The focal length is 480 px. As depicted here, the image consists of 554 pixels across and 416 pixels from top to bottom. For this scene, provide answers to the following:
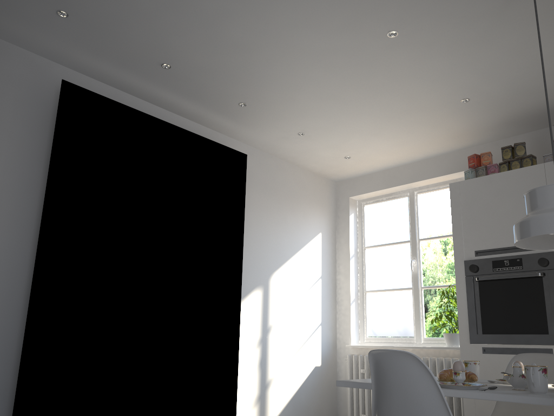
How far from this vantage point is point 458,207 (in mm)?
3735

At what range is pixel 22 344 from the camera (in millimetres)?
2571

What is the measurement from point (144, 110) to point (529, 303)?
3071 mm

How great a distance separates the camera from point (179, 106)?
370 centimetres

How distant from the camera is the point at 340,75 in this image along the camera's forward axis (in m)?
3.21

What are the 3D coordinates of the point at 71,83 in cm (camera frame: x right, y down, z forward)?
(-128, -89, 300)

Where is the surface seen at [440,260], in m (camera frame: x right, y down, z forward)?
(4.01, 0.82, 11.79)

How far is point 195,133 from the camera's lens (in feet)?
12.9

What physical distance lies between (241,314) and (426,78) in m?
2.30

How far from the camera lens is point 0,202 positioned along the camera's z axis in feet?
9.11

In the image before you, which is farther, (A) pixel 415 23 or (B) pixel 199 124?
(B) pixel 199 124

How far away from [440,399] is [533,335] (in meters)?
1.98

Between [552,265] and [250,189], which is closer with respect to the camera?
[552,265]

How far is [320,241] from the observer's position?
16.2ft

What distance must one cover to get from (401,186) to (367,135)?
33.8 inches

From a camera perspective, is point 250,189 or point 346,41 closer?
point 346,41

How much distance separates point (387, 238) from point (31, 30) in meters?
3.57

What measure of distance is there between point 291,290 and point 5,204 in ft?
8.32

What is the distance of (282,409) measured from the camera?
13.7ft

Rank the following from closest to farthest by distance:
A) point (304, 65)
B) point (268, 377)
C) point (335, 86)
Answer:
point (304, 65)
point (335, 86)
point (268, 377)

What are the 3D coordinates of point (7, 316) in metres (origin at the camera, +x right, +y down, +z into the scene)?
(-1.53, 0.51, 2.72)

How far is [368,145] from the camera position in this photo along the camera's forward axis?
14.2 ft

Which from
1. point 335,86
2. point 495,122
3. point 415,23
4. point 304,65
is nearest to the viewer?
point 415,23
